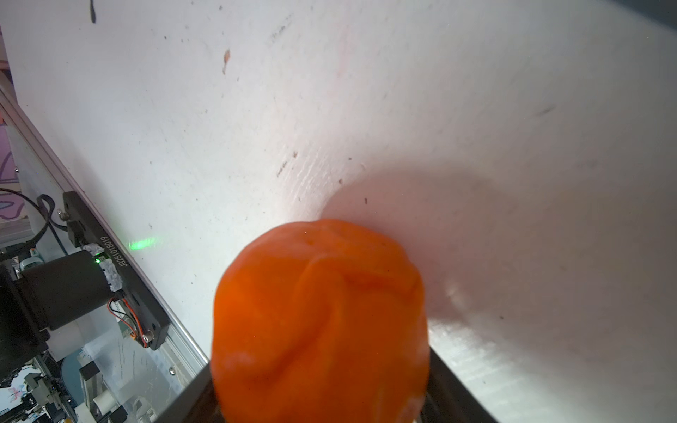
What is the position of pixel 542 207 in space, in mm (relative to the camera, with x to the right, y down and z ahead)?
(67, -1, 74)

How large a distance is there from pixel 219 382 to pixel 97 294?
0.973ft

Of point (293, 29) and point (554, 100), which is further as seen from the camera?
point (293, 29)

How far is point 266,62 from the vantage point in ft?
0.35

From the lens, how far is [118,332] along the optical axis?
1.227ft

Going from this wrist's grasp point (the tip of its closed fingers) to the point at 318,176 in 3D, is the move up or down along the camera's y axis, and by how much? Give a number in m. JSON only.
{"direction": "up", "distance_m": 0.066}

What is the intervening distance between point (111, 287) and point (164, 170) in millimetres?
182

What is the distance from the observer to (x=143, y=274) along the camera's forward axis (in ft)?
0.84

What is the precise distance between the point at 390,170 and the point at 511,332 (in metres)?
0.07

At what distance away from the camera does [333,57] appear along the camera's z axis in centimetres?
9.1

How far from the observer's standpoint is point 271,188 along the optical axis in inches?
4.96

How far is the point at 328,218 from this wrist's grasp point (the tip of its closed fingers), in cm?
5.1

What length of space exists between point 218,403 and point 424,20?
12.2 cm

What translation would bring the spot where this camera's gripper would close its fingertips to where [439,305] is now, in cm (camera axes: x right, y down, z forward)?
(4.6, -1.3, 0.4)

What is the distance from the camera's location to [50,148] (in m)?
0.29

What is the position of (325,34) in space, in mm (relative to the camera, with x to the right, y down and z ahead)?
(-1, -63, 90)

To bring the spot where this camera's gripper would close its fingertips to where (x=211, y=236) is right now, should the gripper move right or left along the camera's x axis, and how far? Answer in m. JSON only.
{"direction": "left", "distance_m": 0.082}

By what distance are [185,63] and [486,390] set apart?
210 mm

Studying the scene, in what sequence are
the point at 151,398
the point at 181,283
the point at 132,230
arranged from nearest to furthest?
1. the point at 181,283
2. the point at 132,230
3. the point at 151,398

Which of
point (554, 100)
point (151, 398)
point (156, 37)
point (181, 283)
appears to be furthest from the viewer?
point (151, 398)

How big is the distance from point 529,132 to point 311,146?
77mm

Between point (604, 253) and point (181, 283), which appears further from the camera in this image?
point (181, 283)

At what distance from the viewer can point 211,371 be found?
0.219ft

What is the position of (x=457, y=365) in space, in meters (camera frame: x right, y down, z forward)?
(0.057, 0.063, 0.103)

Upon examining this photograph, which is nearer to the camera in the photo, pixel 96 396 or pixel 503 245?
pixel 503 245

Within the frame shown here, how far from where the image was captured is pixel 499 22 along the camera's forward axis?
0.219 feet

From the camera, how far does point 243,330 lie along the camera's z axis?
0.211 feet
